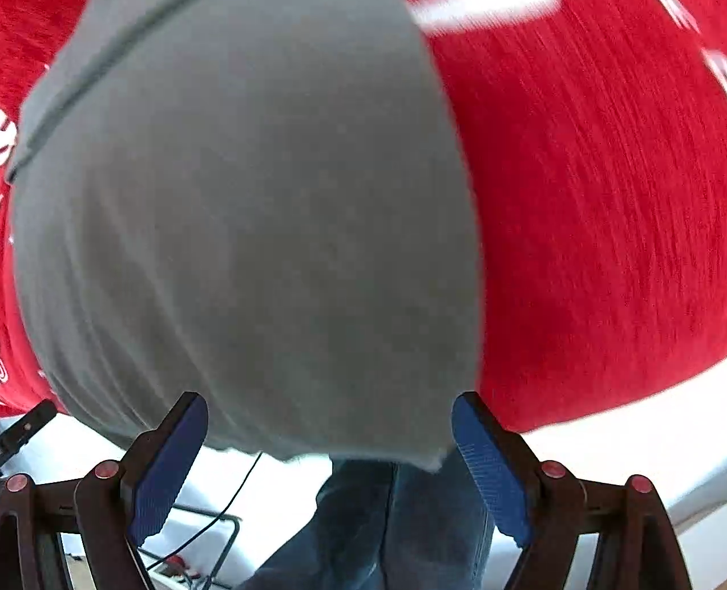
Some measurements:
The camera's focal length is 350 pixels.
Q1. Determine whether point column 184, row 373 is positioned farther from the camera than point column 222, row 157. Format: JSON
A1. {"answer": true}

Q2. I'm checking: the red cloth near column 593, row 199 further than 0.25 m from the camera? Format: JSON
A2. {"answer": false}

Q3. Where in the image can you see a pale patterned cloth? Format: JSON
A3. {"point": null}

